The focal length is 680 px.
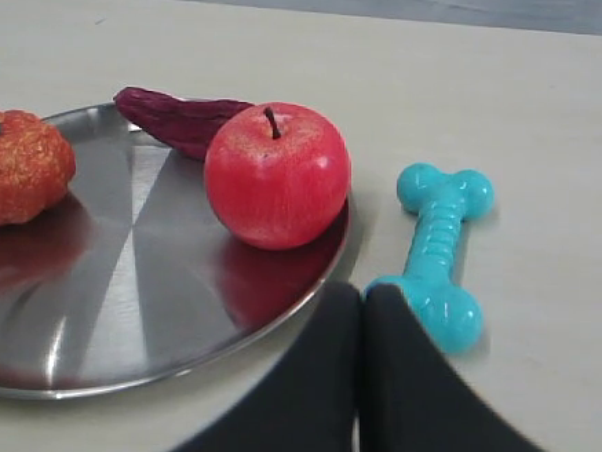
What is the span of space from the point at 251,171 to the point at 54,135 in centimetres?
14.8

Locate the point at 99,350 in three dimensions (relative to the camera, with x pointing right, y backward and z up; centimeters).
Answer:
(-9.7, -34.5, -5.9)

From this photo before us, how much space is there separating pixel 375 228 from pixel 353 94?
0.557 feet

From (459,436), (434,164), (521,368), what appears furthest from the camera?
(434,164)

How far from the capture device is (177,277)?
38.3 cm

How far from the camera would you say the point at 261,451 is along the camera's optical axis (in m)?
0.068

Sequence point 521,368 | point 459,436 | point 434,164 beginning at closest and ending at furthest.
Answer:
point 459,436, point 521,368, point 434,164

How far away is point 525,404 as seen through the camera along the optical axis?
31.4 cm

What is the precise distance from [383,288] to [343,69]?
0.488m

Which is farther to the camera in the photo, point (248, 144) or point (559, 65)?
point (559, 65)

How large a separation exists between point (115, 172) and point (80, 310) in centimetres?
12.4

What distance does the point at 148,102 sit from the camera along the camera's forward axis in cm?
47.3

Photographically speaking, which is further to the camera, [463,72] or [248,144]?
[463,72]

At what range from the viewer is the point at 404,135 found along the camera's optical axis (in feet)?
1.611

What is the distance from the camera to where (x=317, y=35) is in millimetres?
636

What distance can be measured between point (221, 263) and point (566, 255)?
0.650 feet

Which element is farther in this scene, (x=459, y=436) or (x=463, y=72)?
(x=463, y=72)

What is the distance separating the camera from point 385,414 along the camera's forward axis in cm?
8.0

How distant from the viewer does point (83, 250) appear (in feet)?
1.332

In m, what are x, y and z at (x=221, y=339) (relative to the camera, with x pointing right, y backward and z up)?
(-0.039, -0.345, -0.055)

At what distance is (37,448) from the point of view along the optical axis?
12.23 inches

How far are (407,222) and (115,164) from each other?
0.204m

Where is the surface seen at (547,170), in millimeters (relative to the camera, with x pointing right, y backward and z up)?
(168, -452, 38)
